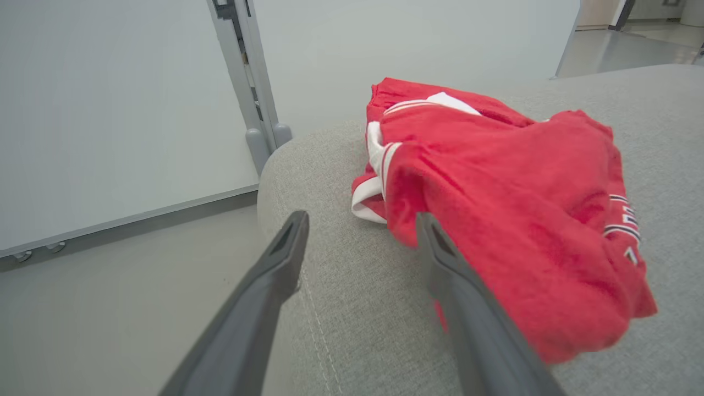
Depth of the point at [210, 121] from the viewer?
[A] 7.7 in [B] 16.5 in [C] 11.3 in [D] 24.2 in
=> D
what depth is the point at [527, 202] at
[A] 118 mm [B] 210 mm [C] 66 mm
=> A
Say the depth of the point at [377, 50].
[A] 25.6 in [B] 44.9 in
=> A
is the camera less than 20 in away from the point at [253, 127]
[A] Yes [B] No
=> B
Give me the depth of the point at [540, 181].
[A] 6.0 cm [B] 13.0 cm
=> B
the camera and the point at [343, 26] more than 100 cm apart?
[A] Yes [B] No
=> B
